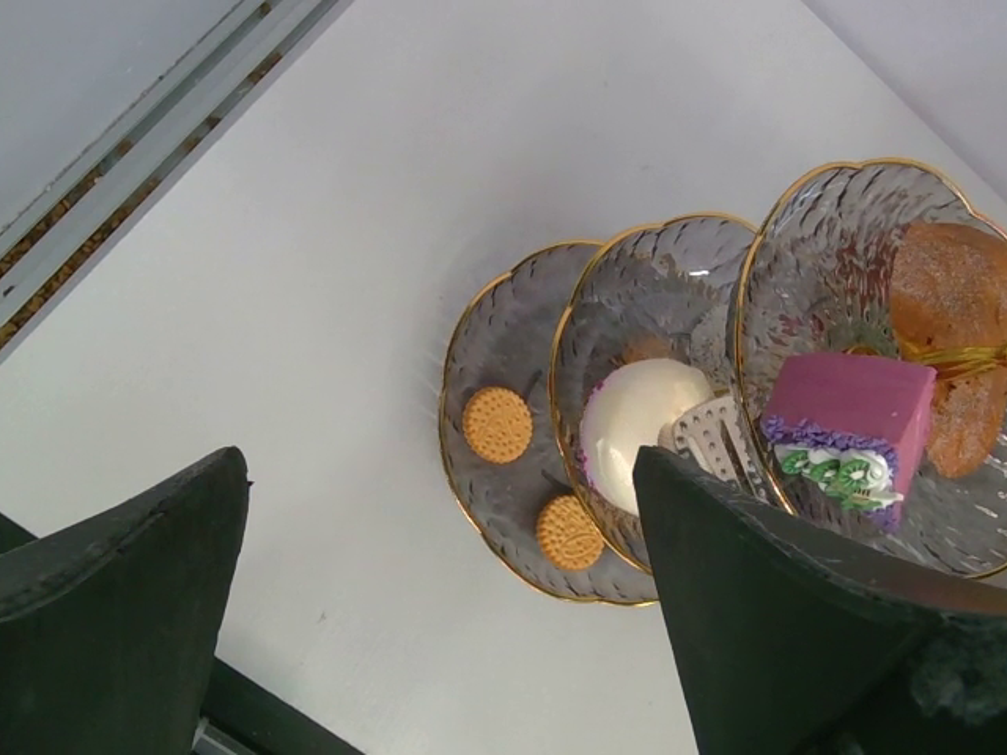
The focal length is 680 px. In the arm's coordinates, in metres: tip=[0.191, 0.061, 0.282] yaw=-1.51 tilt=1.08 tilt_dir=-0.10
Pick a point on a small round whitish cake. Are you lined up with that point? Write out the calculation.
Small round whitish cake: pixel (655, 389)
Going straight down, the gripper lands at: (315, 486)
Gap right in the image ≈ 0.120 m
Gap up in the image ≈ 0.036 m
Image right, in the arm's axes = (cos(yaw), sin(yaw)) = (cos(-1.51), sin(-1.51)) = (0.061, -0.998)
Image up, in the arm's axes = (-sin(yaw), cos(yaw)) = (0.998, 0.061)
Move = gap right * image right + gap up * image up = 0.120 * (0.061, -0.998) + 0.036 * (0.998, 0.061) = (0.043, -0.118) m
New position = tip + move = (0.191, 0.061) + (0.043, -0.118) = (0.234, -0.057) m
Length of the move = sqrt(0.043^2 + (-0.118)^2) = 0.126 m
Lined up (within 0.02 m)? 0.126 >= 0.02, so no
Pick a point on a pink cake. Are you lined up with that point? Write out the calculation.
Pink cake: pixel (845, 420)
Going straight down, the gripper lands at: (315, 486)
Gap right in the image ≈ 0.144 m
Gap up in the image ≈ 0.015 m
Image right, in the arm's axes = (cos(yaw), sin(yaw)) = (cos(-1.51), sin(-1.51)) = (0.061, -0.998)
Image up, in the arm's axes = (-sin(yaw), cos(yaw)) = (0.998, 0.061)
Move = gap right * image right + gap up * image up = 0.144 * (0.061, -0.998) + 0.015 * (0.998, 0.061) = (0.024, -0.143) m
New position = tip + move = (0.191, 0.061) + (0.024, -0.143) = (0.215, -0.082) m
Length of the move = sqrt(0.024^2 + (-0.143)^2) = 0.145 m
Lined up (within 0.02 m)? 0.145 >= 0.02, so no
